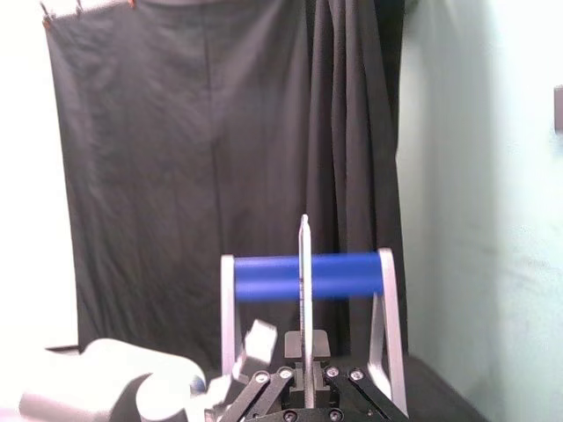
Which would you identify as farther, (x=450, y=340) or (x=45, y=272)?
(x=45, y=272)

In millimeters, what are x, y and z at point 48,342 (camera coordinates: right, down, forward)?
(-963, 514, 1399)

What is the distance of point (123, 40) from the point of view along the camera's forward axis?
4.444 ft

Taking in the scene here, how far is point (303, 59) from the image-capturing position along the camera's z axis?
1.19 m

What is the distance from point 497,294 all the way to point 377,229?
13.90 inches

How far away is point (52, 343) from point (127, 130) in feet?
3.02

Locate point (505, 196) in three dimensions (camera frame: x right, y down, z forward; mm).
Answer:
(547, -50, 853)

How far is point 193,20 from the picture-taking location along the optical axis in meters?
1.29

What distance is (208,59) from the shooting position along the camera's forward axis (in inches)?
50.65

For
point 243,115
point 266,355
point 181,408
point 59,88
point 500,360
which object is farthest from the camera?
point 59,88

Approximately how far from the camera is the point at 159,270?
1371mm

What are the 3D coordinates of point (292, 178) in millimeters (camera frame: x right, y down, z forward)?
(26, -132, 1216)

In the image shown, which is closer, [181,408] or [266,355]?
[266,355]

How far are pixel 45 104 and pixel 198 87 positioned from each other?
0.65 m

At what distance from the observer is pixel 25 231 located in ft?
4.59

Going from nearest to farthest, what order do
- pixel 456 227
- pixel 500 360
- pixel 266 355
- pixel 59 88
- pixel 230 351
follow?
pixel 266 355 → pixel 230 351 → pixel 500 360 → pixel 456 227 → pixel 59 88

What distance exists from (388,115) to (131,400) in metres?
0.86

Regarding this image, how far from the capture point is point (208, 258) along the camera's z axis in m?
1.33

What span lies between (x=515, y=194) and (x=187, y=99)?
1113 millimetres

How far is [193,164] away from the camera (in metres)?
1.32

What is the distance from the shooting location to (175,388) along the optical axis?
0.41 meters

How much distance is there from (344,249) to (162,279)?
29.40 inches

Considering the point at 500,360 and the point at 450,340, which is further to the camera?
the point at 450,340
